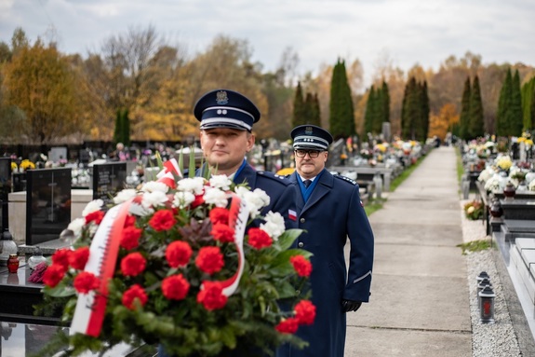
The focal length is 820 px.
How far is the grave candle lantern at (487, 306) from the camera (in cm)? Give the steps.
Edge pixels: (487, 285), (487, 323)
Real span ≈ 38.8 cm
Span in the image = 323 - 285 = 38 px
Depth = focal length × real span / span in the image = 820 × 38.8 / 38 = 837.3 cm
